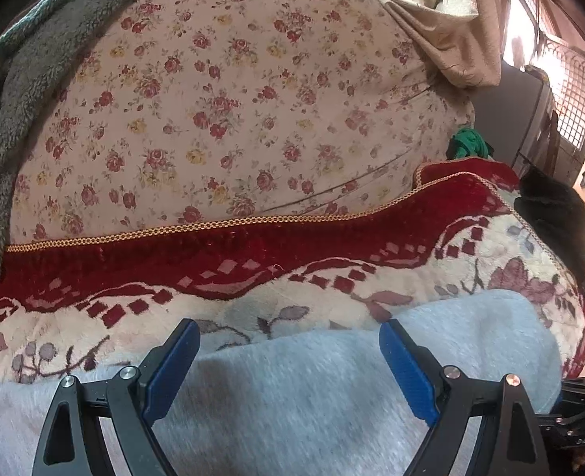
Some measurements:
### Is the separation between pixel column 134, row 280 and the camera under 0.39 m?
yes

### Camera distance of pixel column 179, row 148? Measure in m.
Roughly 0.283 m.

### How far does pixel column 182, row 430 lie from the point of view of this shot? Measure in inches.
3.6 in.

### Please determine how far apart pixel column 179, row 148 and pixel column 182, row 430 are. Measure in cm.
Somewhere around 30.9 cm.

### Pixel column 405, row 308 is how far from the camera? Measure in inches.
10.2 in or so.

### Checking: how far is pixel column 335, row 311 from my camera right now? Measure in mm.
Approximately 244 mm.

